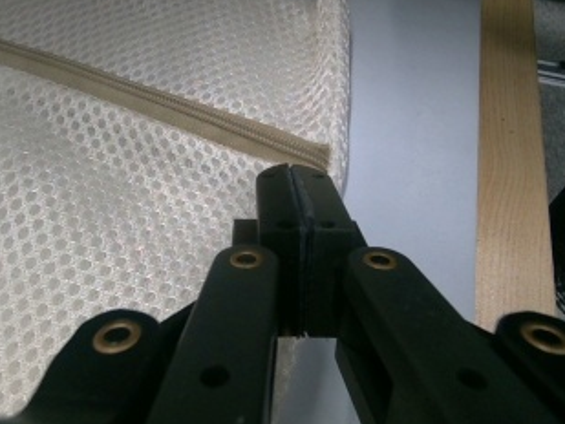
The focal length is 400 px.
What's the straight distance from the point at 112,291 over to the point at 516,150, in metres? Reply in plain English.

As the crow flies, the point at 112,291 to the point at 516,150 is 0.147 metres.

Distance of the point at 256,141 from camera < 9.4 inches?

Yep.

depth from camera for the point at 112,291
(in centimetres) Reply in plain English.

The depth of the point at 112,291 is 9.7 centimetres.

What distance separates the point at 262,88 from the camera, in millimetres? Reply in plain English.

The distance between the lens and the point at 262,88 is 134 millimetres.

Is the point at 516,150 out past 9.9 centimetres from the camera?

Yep.

